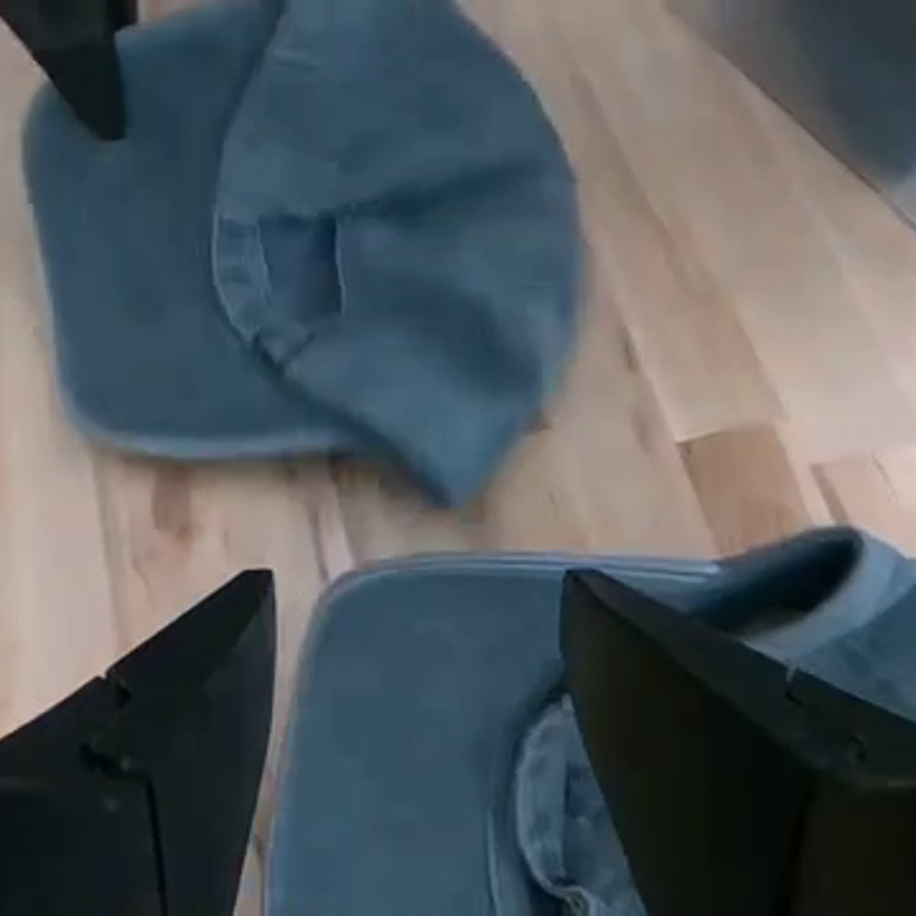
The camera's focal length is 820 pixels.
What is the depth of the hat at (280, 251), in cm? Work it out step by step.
Real size ≈ 23.9 cm
Edges: (41, 251), (578, 251)
Apparent size = 578 − 41 = 537 px
Depth = focal length × real size / apparent size = 820 × 23.9 / 537 = 36.5 cm
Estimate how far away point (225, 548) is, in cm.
32.7
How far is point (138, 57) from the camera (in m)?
0.354
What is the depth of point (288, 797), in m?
0.278
